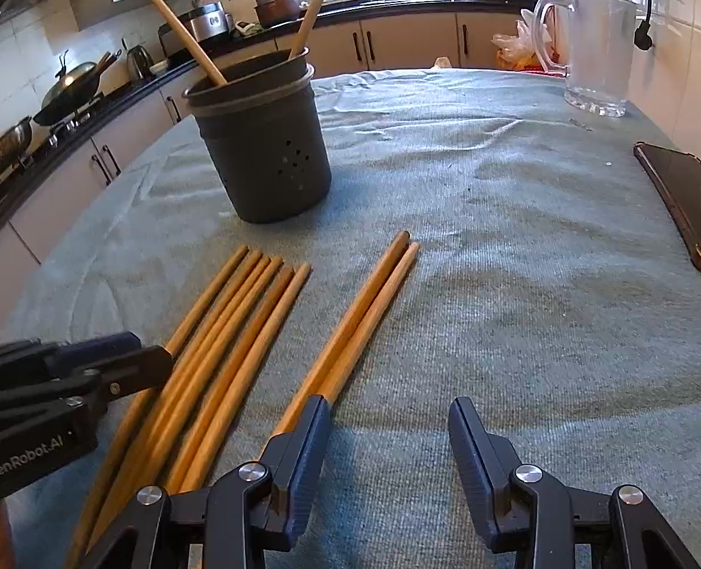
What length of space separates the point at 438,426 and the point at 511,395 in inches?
1.24

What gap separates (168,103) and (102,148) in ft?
1.256

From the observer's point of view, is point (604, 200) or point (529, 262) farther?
point (604, 200)

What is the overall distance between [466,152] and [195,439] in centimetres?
25.8

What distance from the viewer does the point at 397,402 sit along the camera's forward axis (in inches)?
5.18

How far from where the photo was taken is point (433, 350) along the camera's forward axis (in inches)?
5.66

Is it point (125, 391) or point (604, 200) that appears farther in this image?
point (604, 200)

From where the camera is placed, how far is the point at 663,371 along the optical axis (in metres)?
0.107

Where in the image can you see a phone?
[698,215]

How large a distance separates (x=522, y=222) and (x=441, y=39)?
129.5 centimetres

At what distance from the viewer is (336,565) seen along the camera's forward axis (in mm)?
92

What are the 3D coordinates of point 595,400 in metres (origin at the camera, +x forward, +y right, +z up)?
(0.110, 0.096, -0.045)

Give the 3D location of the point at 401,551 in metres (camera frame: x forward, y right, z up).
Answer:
(0.092, 0.015, -0.088)

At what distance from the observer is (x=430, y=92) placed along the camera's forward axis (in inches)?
14.29

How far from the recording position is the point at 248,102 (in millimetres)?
168

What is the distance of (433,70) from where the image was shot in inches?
16.94

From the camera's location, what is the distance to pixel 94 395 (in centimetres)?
10.8

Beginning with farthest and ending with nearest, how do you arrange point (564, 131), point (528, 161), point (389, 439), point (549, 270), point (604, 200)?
point (564, 131) > point (528, 161) > point (604, 200) > point (549, 270) > point (389, 439)
